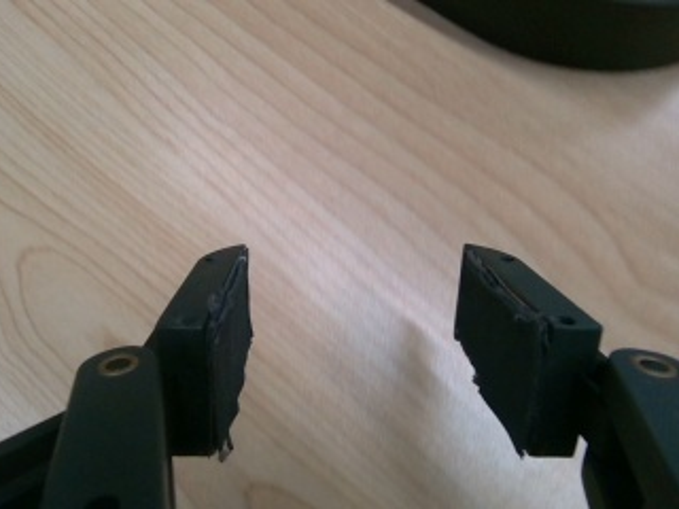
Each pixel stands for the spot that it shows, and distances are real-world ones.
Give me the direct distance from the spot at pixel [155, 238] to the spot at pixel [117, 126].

47 mm

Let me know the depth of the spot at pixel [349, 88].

167 mm

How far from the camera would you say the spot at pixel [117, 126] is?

158 mm

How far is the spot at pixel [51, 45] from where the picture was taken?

171 mm

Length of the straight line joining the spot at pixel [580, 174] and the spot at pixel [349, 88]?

84 mm

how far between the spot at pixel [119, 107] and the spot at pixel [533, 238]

149 mm

